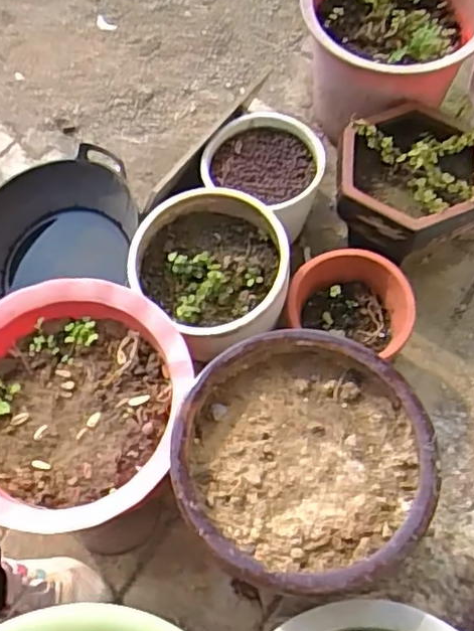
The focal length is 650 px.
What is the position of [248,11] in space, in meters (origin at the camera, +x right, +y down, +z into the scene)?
(0.030, -0.797, 1.723)

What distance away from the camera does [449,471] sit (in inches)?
44.99

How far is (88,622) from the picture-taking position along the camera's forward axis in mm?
469

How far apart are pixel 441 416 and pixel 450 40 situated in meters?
0.752

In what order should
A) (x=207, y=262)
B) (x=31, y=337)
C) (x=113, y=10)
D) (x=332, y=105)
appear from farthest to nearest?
(x=113, y=10) > (x=332, y=105) > (x=207, y=262) > (x=31, y=337)

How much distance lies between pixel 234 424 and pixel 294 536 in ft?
0.512

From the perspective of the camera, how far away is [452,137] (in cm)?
120.1

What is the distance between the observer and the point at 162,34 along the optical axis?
1.637 m

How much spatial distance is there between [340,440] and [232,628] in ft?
1.456

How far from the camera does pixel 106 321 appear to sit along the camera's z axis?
0.991 meters

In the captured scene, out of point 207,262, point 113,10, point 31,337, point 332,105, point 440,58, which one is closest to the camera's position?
point 31,337

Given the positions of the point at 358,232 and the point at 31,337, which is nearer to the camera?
the point at 31,337

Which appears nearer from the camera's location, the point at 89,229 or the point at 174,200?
the point at 174,200

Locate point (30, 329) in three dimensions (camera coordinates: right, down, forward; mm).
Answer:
(-307, 22, 969)

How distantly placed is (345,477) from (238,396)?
0.171 meters

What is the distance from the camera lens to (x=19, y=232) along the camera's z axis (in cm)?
132.5

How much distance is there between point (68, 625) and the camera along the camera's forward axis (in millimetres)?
457

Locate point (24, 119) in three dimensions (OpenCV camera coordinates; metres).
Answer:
(-0.487, -0.449, 1.504)

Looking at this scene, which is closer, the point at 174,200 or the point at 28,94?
the point at 174,200

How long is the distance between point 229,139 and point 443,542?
2.708ft

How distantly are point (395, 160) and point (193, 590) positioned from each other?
0.848 m

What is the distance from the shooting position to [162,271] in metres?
1.072

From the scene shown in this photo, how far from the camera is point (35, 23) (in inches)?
63.35
